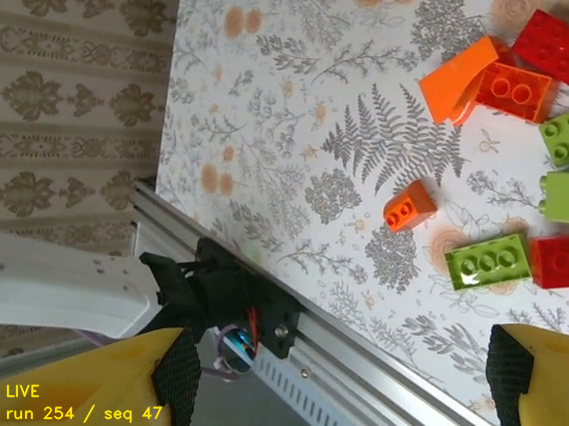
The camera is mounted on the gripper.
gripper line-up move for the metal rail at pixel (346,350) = Right by 1 cm, down by 28 cm
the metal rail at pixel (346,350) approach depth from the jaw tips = 27 cm
